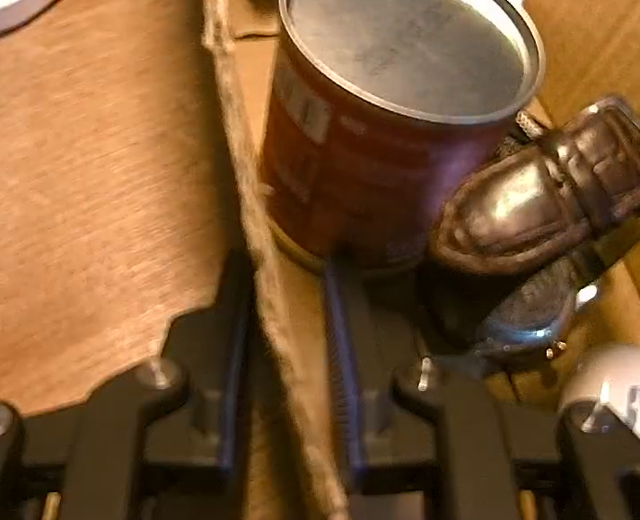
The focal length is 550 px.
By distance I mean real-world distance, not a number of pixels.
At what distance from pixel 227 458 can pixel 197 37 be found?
0.143m

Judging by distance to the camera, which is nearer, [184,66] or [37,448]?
[37,448]

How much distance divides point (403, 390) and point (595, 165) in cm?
5.3

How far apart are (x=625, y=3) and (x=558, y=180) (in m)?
0.091

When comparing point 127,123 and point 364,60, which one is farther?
point 127,123

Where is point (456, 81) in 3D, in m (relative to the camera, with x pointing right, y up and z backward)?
(0.026, 0.032, -0.097)

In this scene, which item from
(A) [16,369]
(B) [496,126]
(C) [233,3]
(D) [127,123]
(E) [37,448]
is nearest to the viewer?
(E) [37,448]

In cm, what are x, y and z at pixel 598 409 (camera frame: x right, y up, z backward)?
(4.3, -2.5, -7.7)

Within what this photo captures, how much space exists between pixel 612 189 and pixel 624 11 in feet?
0.292

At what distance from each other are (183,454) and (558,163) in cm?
7.9

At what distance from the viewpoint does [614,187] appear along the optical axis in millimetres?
90

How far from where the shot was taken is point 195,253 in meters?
0.138

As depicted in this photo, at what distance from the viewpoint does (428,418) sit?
0.081 meters

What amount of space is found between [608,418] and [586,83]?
0.407 ft

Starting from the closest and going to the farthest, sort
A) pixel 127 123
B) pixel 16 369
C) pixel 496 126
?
pixel 496 126
pixel 16 369
pixel 127 123

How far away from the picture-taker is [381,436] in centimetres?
7.9

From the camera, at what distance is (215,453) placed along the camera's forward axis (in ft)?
0.248

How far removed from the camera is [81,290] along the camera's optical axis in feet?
0.417

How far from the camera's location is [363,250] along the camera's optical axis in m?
0.126

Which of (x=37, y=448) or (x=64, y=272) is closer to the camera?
(x=37, y=448)

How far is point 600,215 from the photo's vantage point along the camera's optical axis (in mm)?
90

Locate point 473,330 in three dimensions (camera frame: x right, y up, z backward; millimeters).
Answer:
(35, -17, -126)

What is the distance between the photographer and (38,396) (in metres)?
0.114
